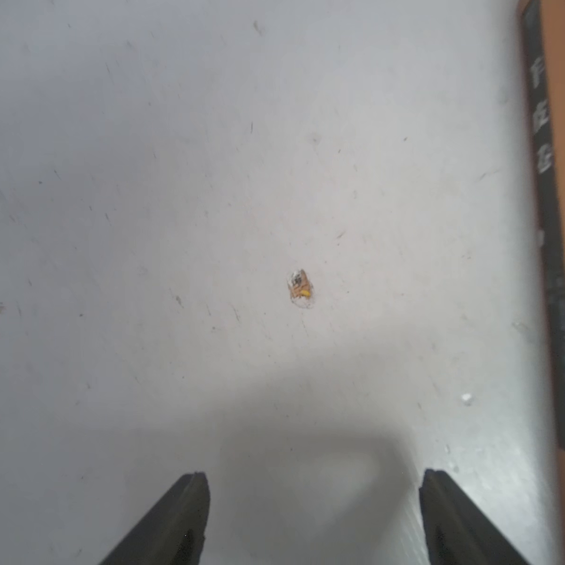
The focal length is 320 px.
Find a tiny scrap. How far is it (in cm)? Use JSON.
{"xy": [298, 283], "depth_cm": 11.4}
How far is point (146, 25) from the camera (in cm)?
12.9
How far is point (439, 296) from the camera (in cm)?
10.9
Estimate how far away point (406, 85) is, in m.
0.117
